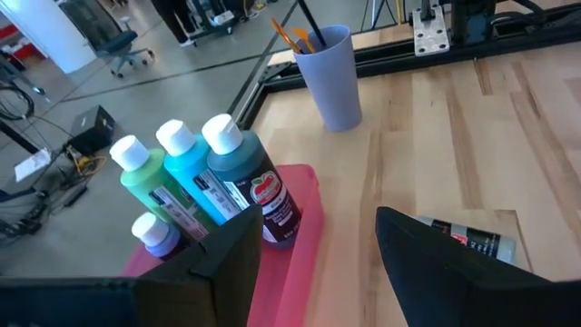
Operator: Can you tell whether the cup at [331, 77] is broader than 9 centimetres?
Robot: no
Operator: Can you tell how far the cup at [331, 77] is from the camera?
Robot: approx. 37.3 centimetres
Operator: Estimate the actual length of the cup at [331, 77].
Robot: approx. 12.3 centimetres
